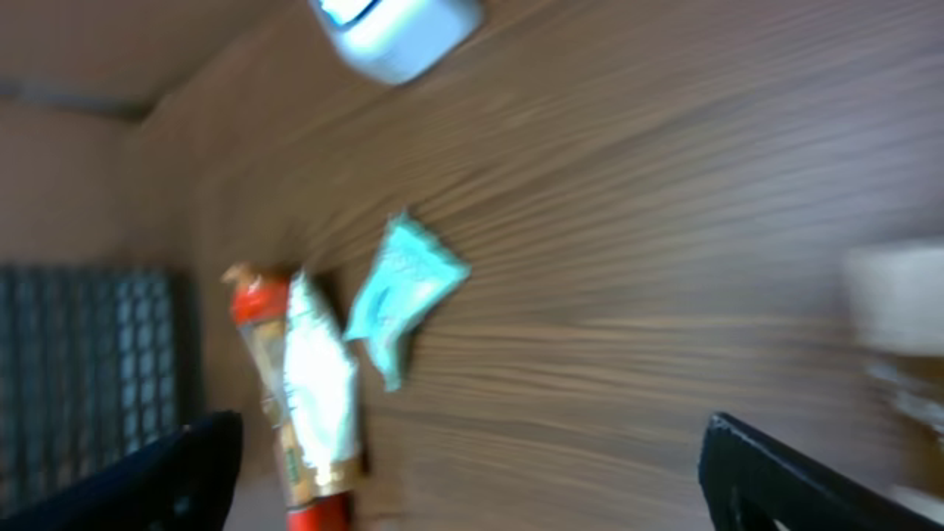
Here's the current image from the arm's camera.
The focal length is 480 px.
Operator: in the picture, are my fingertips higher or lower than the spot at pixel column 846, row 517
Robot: Higher
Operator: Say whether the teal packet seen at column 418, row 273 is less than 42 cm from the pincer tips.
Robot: Yes
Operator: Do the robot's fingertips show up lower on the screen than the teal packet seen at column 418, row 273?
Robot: Yes
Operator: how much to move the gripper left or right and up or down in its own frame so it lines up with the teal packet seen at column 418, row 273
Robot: Left 4.1 cm; down 9.4 cm
